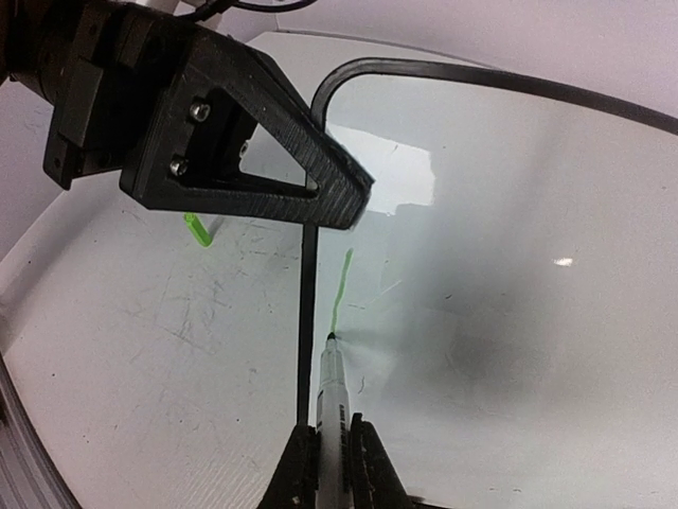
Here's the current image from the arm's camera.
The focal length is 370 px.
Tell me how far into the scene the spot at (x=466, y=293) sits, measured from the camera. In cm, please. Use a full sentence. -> From where the picture was taken, the spot at (x=466, y=293) is about 12.2 centimeters away.
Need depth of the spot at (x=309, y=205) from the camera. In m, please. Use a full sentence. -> From where the picture was taken, the spot at (x=309, y=205) is about 0.120 meters away.
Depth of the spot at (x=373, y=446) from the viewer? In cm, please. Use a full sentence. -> The spot at (x=373, y=446) has a depth from the camera of 7.7 centimeters.
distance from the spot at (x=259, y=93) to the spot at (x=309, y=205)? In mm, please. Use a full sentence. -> The segment joining the spot at (x=259, y=93) and the spot at (x=309, y=205) has a length of 40 millimeters.
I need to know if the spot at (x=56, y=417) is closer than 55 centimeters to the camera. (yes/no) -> yes
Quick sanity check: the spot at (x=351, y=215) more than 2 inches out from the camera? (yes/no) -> yes
